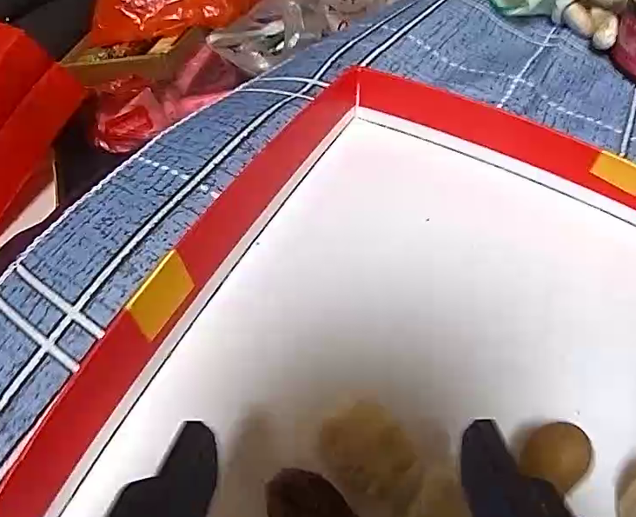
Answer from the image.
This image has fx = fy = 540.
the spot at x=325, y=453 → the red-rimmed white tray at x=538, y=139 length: 6.0 inches
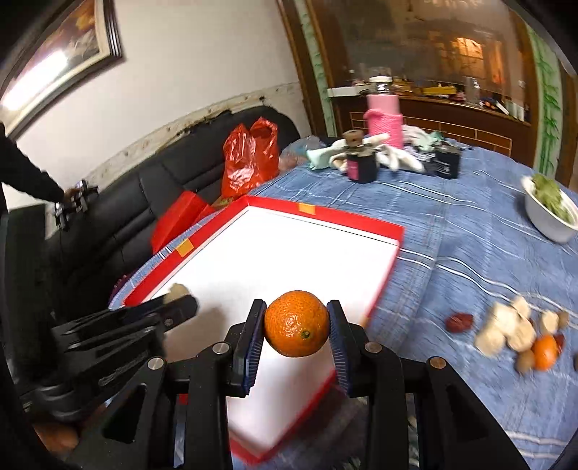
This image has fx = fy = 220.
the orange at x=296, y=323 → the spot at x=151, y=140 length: 54.8 inches
